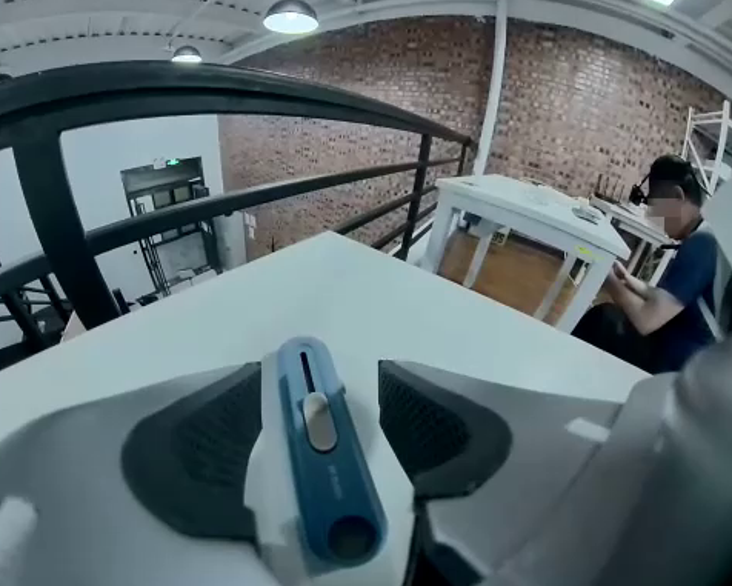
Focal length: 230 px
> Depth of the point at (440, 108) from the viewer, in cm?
213.1 cm
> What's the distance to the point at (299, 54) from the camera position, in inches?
93.9 in
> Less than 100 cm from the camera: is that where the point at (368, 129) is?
no
